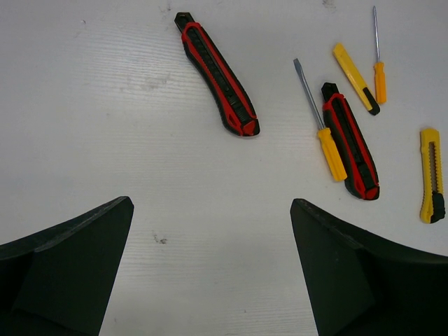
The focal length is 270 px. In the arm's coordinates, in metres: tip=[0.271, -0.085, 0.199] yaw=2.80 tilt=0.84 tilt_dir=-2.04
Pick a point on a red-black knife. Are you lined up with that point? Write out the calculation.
Red-black knife: at (218, 73)
Spot straight below the gripper: (195, 177)
Error right in the picture ≈ 0.026 m
Error up in the picture ≈ 0.118 m
Picture right, in the arm's axes = (cos(yaw), sin(yaw)) = (cos(2.80), sin(2.80)) = (-0.942, 0.335)
Picture up, in the arm's axes = (-sin(yaw), cos(yaw)) = (-0.335, -0.942)
Move = error right * picture right + error up * picture up = 0.026 * (-0.942, 0.335) + 0.118 * (-0.335, -0.942) = (-0.064, -0.102) m
Goal = tip + move = (0.271, -0.085) + (-0.064, -0.102) = (0.207, -0.187) m
Length of the move = sqrt((-0.064)^2 + (-0.102)^2) = 0.120 m
Lined up (within 0.02 m)? 0.120 >= 0.02, so no
